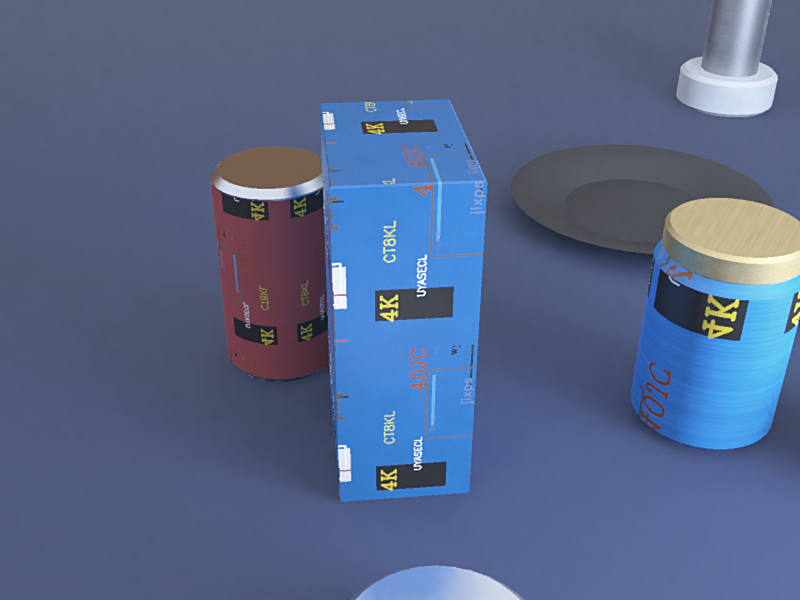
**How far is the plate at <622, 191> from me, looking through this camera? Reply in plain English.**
77.6 cm or so.

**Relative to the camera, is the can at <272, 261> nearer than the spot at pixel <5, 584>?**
No.

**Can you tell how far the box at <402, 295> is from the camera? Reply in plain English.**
Its depth is about 41.3 cm.

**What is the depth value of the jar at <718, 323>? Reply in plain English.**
The camera is 46.1 cm from the jar at <718, 323>.

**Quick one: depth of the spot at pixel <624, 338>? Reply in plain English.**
Around 59.8 cm.

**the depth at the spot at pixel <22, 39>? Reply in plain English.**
Close to 114.5 cm.

